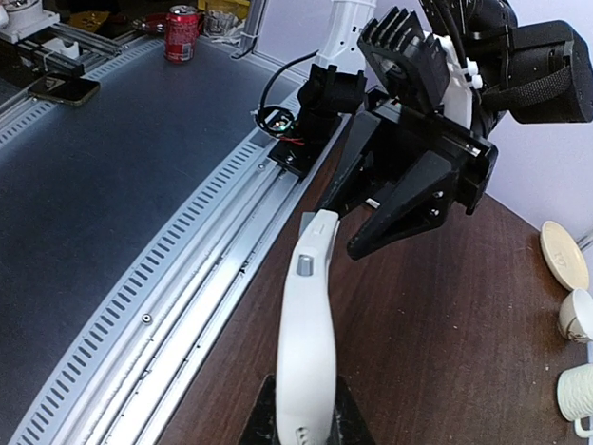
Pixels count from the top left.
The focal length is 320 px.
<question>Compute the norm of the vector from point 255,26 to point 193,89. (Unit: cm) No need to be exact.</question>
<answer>about 23cm</answer>
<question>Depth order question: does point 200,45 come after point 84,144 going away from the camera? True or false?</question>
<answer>true</answer>
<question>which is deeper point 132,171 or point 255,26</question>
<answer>point 255,26</answer>
